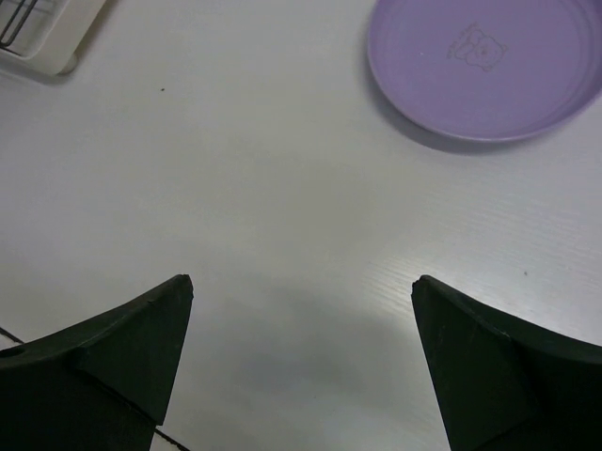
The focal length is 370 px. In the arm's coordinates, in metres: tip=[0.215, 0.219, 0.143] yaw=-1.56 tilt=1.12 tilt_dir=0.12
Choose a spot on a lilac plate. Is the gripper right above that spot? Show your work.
Lilac plate: at (475, 69)
Where the gripper would land: (345, 305)
Gap right in the picture: about 0.121 m
Gap up in the picture: about 0.200 m
Picture right, in the arm's axes = (cos(yaw), sin(yaw)) = (cos(-1.56), sin(-1.56)) = (0.011, -1.000)
Picture up, in the arm's axes = (-sin(yaw), cos(yaw)) = (1.000, 0.011)
Move = gap right * picture right + gap up * picture up = 0.121 * (0.011, -1.000) + 0.200 * (1.000, 0.011) = (0.201, -0.119) m
New position = tip + move = (0.215, 0.219) + (0.201, -0.119) = (0.416, 0.100) m
Length of the move = sqrt(0.201^2 + (-0.119)^2) = 0.234 m
Lined up (within 0.02 m)? 0.234 >= 0.02, so no
